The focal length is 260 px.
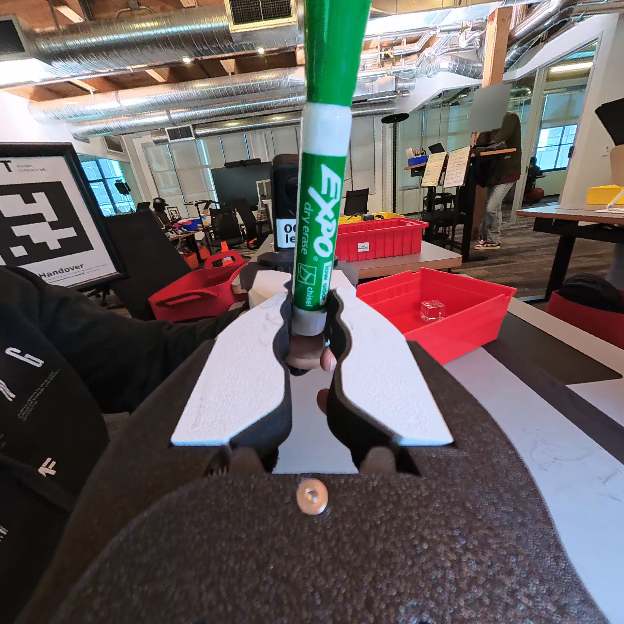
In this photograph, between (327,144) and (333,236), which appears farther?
(333,236)

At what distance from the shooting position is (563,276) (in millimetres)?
2037

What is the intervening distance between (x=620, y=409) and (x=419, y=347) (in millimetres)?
440

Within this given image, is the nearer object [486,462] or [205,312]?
[486,462]

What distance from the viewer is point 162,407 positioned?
0.071 meters

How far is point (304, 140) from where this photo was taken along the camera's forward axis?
89 millimetres

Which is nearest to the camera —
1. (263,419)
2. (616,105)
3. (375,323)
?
(263,419)

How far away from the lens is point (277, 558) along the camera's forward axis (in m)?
0.042

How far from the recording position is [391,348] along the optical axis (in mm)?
90

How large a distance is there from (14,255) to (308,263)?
2.470ft

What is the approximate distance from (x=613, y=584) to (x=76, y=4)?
5173 mm

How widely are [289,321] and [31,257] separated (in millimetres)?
742

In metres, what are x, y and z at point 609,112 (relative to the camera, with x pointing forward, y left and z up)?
(1.321, -1.510, 1.010)

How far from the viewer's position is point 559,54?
12.511ft

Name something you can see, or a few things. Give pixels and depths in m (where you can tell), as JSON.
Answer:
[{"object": "clear cube", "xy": [433, 311]}, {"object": "framed sign", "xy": [39, 215], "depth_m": 0.560}, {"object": "red bin", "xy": [466, 324], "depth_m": 0.414}]

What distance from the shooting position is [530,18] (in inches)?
118.48

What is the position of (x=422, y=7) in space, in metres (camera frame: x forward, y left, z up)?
(2.766, -1.179, 3.217)

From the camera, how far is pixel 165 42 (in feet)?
9.061
